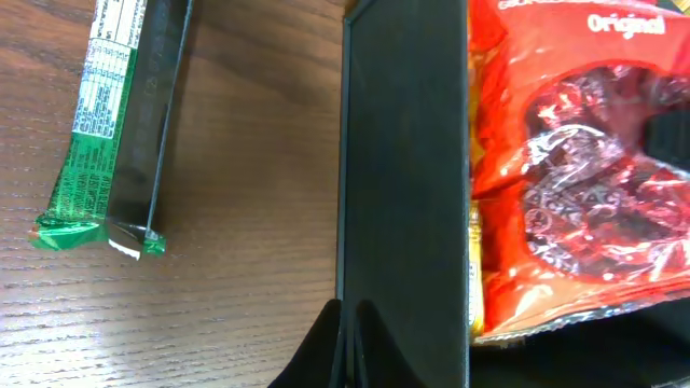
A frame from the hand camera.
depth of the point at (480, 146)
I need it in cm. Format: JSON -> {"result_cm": 12.9}
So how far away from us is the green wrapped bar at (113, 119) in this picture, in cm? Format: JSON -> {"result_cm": 11.7}
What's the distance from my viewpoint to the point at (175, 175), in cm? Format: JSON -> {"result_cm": 14.3}
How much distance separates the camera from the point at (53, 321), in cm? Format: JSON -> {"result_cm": 12.3}
